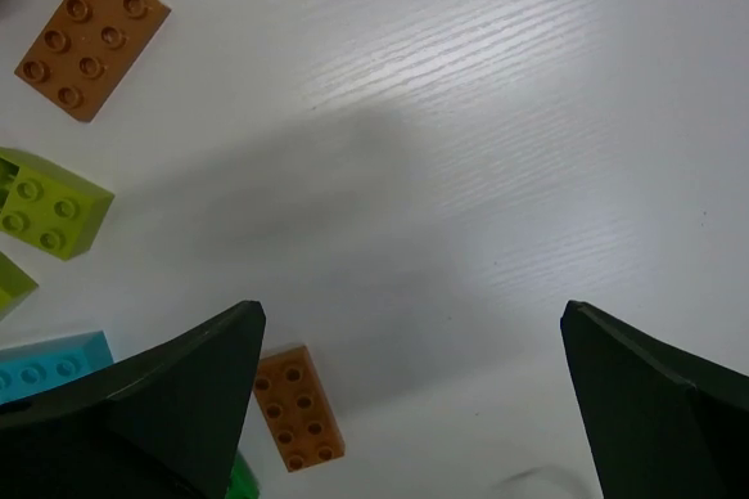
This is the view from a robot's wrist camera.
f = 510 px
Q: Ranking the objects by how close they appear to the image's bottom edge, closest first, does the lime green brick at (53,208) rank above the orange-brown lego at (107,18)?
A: yes
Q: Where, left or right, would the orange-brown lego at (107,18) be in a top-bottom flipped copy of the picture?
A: left
